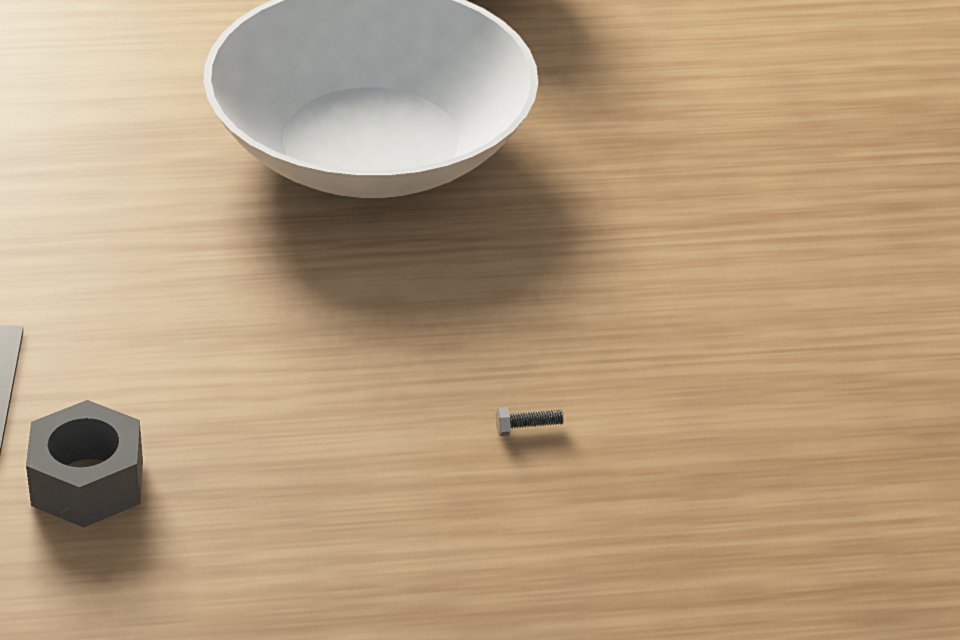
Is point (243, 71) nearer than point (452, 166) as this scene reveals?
No

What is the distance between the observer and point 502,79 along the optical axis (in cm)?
99.6

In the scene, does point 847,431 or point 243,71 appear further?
point 243,71

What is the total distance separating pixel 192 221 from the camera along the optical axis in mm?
953

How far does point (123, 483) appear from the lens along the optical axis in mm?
819

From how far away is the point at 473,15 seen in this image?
101.1cm

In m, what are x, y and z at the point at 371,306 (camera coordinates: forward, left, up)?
(0.917, 0.043, 0.005)

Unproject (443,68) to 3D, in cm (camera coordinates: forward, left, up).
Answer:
(101.7, 1.6, 11.0)

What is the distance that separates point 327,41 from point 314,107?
3.3 cm

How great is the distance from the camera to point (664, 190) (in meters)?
0.98

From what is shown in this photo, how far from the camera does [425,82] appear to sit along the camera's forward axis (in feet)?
3.34

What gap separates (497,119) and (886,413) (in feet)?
0.71

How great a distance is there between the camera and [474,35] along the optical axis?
1.01 m

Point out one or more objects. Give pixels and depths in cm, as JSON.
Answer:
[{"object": "nut", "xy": [90, 484], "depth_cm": 81.0}, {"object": "bolt", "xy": [526, 419], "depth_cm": 86.2}]

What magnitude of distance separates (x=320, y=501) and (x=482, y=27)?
26.5cm

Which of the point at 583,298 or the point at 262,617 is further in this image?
the point at 583,298

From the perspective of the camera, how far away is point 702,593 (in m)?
0.81

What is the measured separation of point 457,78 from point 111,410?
25.4 cm
